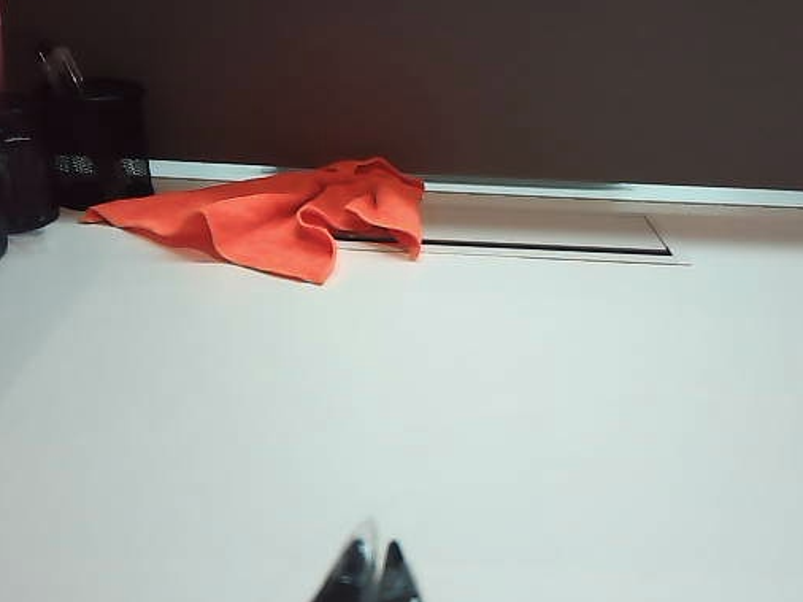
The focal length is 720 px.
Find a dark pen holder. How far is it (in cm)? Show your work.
Location: (96, 127)
Edge pixels: (92, 80), (103, 200)
Size in pixels = sqrt((103 - 92)^2 + (200 - 80)^2) = 121 px
Actual size: about 10.8 cm
Depth = focal length * actual size / size in pixels = 720 * 10.8 / 121 = 64.3 cm
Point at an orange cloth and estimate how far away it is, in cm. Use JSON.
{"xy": [275, 224], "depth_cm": 59.0}
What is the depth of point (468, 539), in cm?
31.8
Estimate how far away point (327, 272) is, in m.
0.54
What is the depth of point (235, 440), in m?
0.37
